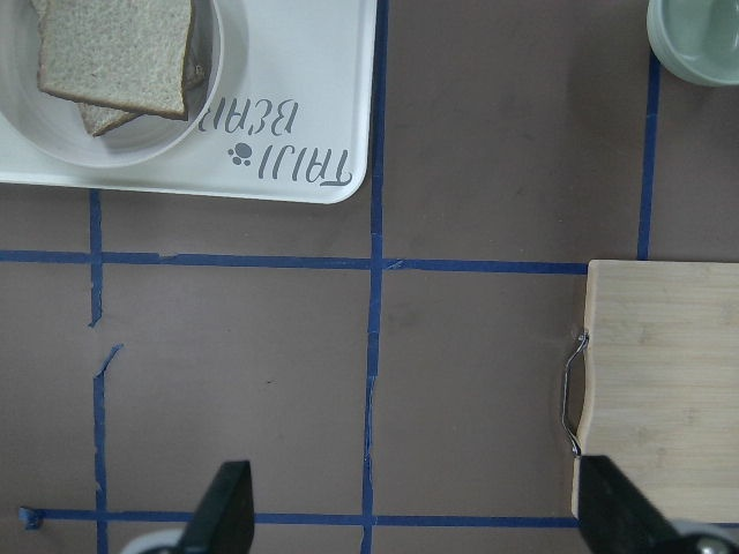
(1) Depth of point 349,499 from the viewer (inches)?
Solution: Roughly 19.5in.
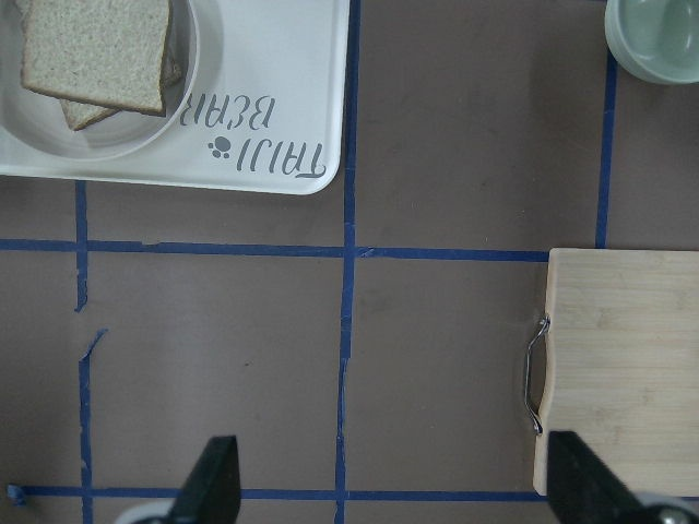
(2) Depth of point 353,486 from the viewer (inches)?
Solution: Roughly 19.5in.
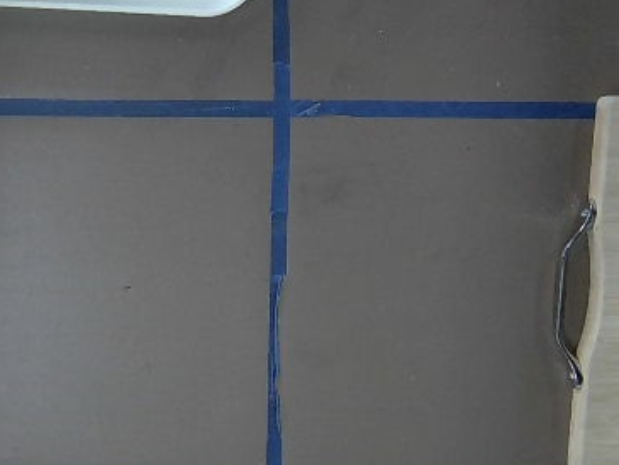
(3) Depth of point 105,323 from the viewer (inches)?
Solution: Roughly 19.0in.
